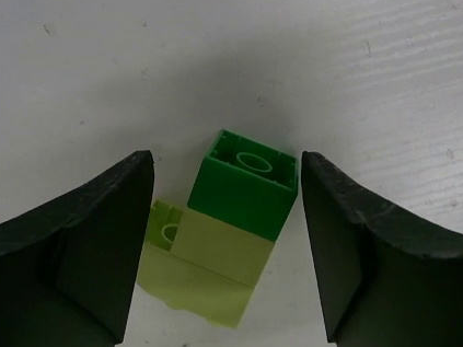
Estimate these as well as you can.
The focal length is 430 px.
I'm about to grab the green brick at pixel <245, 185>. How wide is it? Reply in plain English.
Roughly 31 millimetres.
